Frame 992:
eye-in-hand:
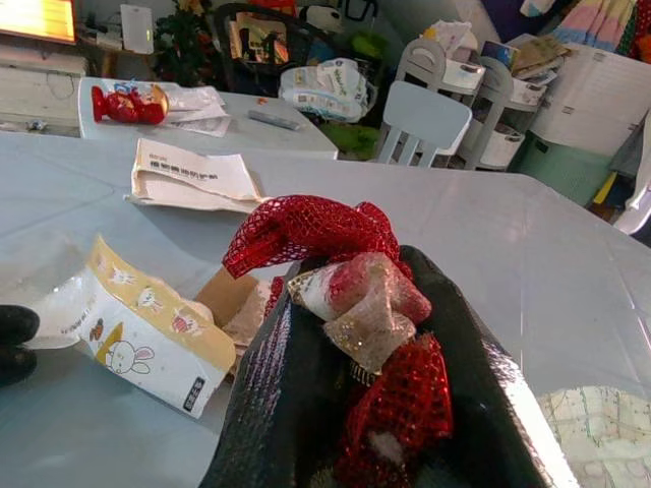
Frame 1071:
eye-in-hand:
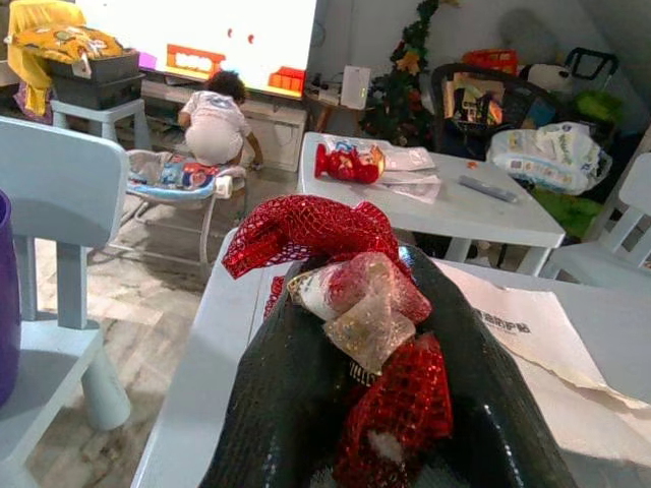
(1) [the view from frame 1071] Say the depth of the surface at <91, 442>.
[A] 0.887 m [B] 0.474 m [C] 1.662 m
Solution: [A]
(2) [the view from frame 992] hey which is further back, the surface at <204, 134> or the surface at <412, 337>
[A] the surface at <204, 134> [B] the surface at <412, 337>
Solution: [A]
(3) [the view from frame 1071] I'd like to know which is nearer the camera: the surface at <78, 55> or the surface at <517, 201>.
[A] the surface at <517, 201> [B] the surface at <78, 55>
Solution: [A]
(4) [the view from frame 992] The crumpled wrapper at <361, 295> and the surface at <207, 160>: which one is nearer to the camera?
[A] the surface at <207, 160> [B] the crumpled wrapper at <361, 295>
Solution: [B]
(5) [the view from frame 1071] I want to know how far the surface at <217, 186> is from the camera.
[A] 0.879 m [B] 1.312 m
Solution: [B]
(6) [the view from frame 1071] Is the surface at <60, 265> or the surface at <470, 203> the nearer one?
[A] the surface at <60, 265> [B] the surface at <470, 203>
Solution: [A]
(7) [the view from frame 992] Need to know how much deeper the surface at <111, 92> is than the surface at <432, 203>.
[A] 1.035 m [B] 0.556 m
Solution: [B]
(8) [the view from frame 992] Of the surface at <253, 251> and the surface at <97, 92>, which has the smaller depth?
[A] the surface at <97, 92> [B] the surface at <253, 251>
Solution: [B]
